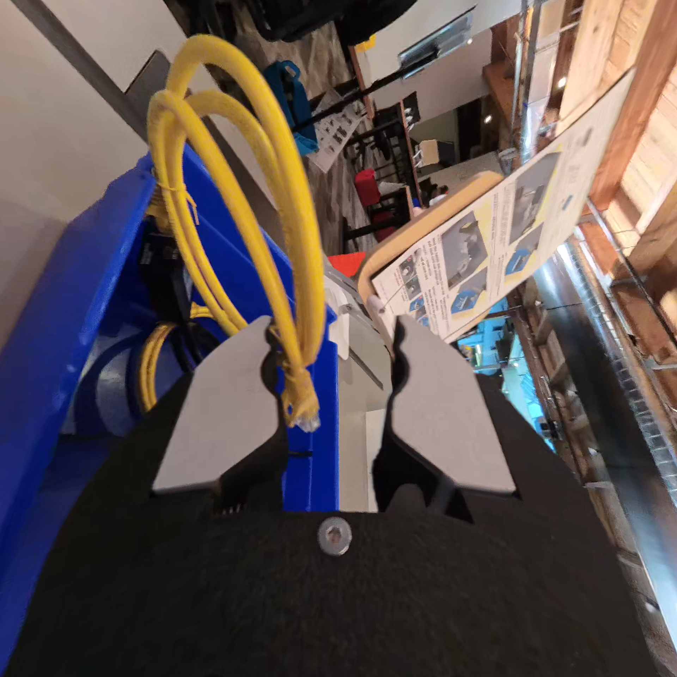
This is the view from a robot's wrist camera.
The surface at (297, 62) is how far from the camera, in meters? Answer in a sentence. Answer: The distance from the camera to the surface at (297, 62) is 2.726 meters.
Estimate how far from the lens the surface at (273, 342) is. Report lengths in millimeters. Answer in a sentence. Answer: The camera is separated from the surface at (273, 342) by 115 millimeters.
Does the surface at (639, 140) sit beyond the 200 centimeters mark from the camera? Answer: yes
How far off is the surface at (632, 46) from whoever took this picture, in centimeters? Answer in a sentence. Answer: The surface at (632, 46) sits 291.4 centimeters from the camera.
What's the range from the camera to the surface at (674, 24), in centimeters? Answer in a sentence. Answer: The range from the camera to the surface at (674, 24) is 258.7 centimeters.
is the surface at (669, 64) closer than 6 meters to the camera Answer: yes
